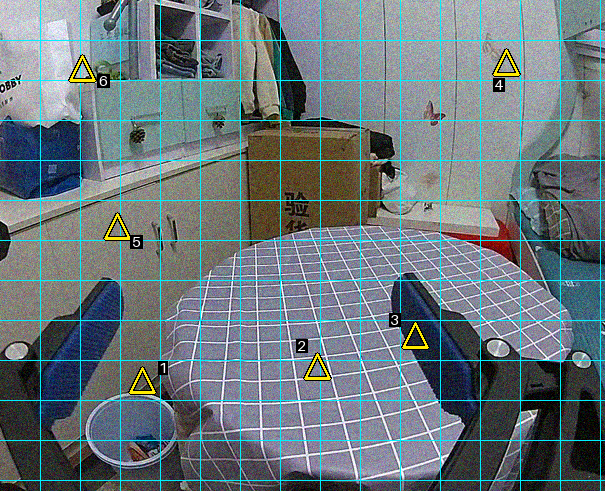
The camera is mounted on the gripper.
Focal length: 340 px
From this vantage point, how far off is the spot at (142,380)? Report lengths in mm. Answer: 1016
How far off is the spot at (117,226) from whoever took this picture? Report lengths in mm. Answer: 828
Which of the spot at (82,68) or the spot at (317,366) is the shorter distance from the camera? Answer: spot at (317,366)
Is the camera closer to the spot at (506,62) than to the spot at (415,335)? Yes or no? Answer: No
